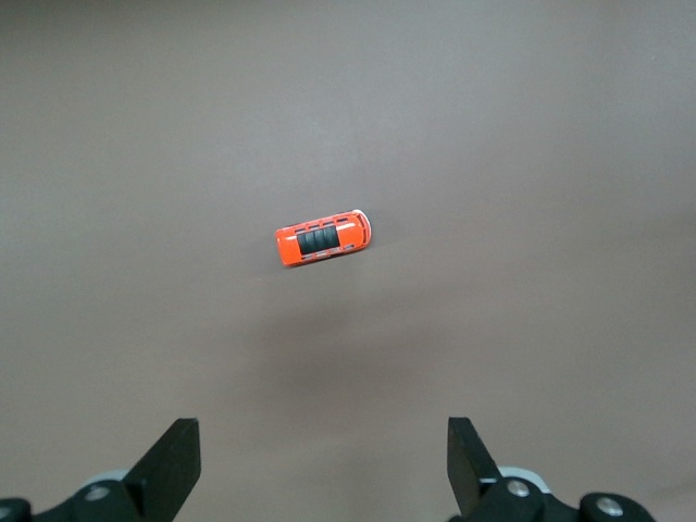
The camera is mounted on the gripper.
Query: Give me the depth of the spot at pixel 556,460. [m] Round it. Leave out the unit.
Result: 0.63
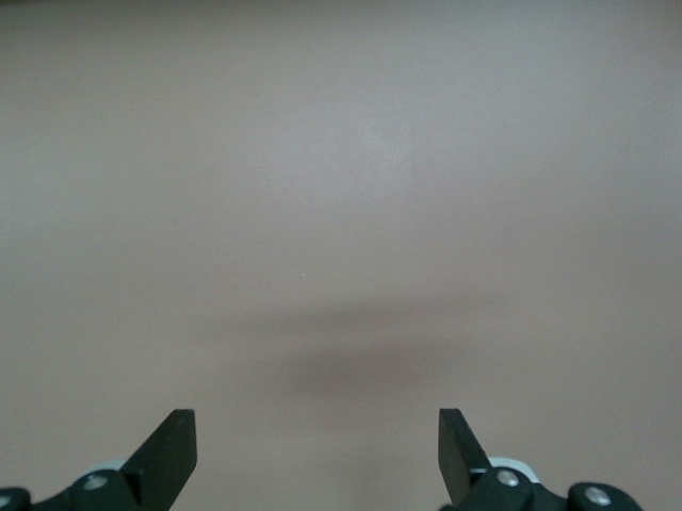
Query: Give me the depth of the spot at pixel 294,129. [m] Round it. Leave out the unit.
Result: 0.59
